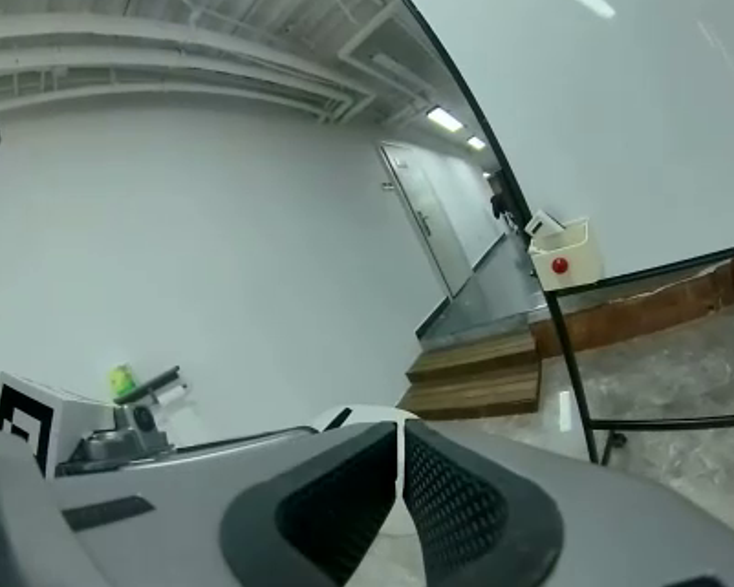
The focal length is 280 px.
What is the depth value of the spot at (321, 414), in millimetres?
1521

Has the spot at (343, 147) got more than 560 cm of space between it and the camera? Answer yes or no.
no

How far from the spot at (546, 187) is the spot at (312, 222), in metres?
1.655

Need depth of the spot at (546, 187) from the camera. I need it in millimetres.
494

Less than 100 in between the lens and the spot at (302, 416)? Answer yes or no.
yes

